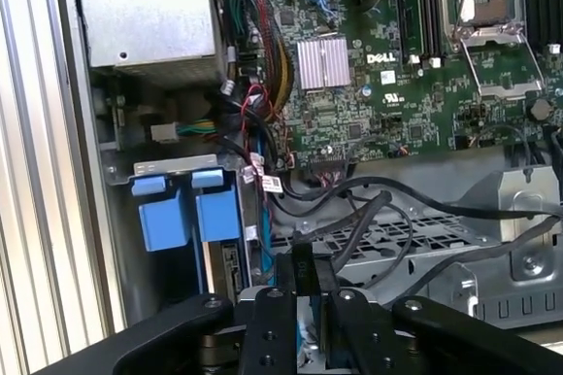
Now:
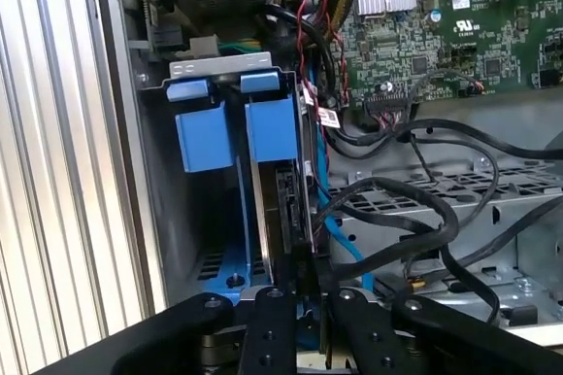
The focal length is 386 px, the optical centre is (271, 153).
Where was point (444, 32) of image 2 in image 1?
[374, 103]
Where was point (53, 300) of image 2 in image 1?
[20, 349]
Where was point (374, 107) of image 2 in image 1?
[316, 168]
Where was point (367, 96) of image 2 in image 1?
[310, 158]
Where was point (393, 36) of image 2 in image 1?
[332, 106]
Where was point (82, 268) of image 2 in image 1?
[50, 317]
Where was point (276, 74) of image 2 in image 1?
[221, 172]
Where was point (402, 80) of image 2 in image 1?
[340, 143]
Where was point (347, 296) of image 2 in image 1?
on the gripper
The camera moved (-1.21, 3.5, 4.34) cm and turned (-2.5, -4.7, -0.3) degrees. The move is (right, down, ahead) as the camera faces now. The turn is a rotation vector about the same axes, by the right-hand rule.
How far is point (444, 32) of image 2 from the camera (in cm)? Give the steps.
In image 1: (374, 103)
Lens distortion: small
With the camera's turn undone = (374, 103) rotated by (2.5, 4.7, 0.3) degrees = (410, 85)
Parallax in y = 85 - 32 = 53 px
Pixels from centre = 85 - 153 = -68 px
Depth = (focal length × move down - pixels from centre × move ahead) / parallax = (386 × 3.5 - (-68) × 4.34) / 53 = (1351 - (-295.12)) / 53 = 1646.12 / 53 = 31.1 cm
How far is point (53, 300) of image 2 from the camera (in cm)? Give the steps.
In image 1: (20, 349)
Lens distortion: small
With the camera's turn undone = (20, 349) rotated by (2.5, 4.7, 0.3) degrees = (66, 319)
Parallax in y = 319 - 300 = 19 px
Pixels from centre = 319 - 153 = 166 px
Depth = (focal length × move down - pixels from centre × move ahead) / parallax = (386 × 3.5 - 166 × 4.34) / 19 = (1351 - 720.44) / 19 = 630.56 / 19 = 33.2 cm
